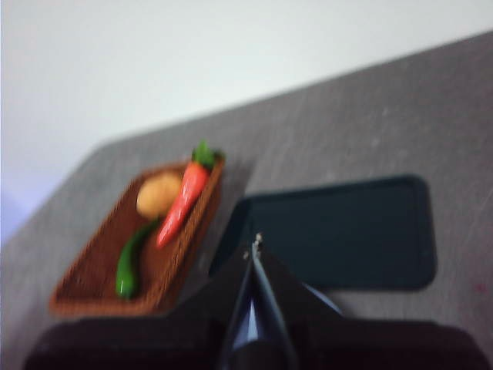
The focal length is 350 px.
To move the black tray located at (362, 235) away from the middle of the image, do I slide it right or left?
right
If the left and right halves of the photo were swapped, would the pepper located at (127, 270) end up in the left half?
no
